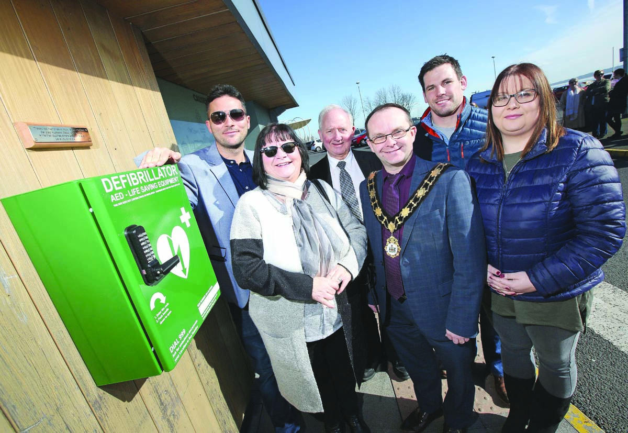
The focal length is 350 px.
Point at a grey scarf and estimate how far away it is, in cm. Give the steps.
Position in the image: (308, 228)
Endpoints: (284, 180), (328, 270)
Size in pixels = √((328 - 284)² + (270 - 180)²) = 100 px
True size ≈ 36.6 cm
Depth = focal length × true size / size in pixels = 350 × 36.6 / 100 = 128.1 cm
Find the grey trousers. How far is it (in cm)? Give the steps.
Position in the image: (546, 352)
Endpoints: (493, 322), (576, 379)
Size in pixels = √((576 - 493)² + (379 - 322)²) = 101 px
True size ≈ 33.5 cm
Depth = focal length × true size / size in pixels = 350 × 33.5 / 101 = 116.1 cm
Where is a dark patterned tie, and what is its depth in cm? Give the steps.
Position in the image: (390, 261)
Endpoints: (392, 175), (395, 298)
Size in pixels = √((395 - 392)² + (298 - 175)²) = 123 px
True size ≈ 46.3 cm
Depth = focal length × true size / size in pixels = 350 × 46.3 / 123 = 131.7 cm
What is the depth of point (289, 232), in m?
1.218
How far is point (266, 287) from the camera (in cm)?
114.2
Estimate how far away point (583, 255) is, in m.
1.007
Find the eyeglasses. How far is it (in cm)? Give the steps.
Position in the image: (517, 97)
Endpoints: (493, 101), (536, 93)
Size in pixels = √((536 - 493)² + (101 - 93)²) = 44 px
True size ≈ 13.8 cm
Depth = focal length × true size / size in pixels = 350 × 13.8 / 44 = 109.8 cm
